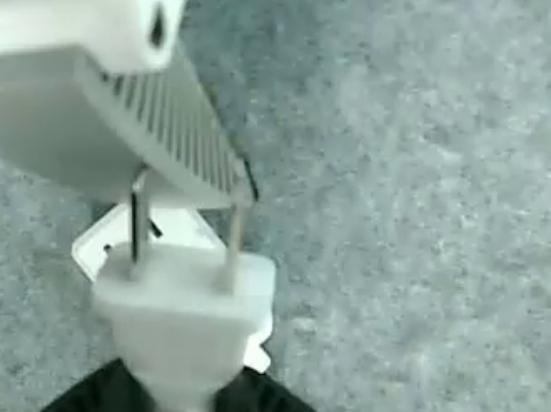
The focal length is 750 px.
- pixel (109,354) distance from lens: 0.198 m
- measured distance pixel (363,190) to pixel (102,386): 0.112 m
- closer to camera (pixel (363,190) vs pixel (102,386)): Pixel (102,386)
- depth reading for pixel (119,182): 0.105 m
